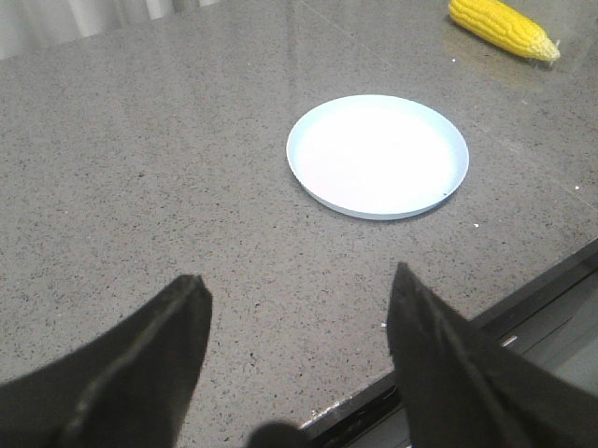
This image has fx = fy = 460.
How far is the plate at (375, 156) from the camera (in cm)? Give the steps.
Physical span ≈ 18.0 cm
Opposite edges: (287, 157), (468, 157)
Apparent span = 468 - 287 = 181 px
Depth = focal length · physical span / apparent span = 460 · 18.0 / 181 = 45.7 cm
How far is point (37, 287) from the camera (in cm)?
38.6
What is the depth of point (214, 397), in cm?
32.1
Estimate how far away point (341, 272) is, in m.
0.386
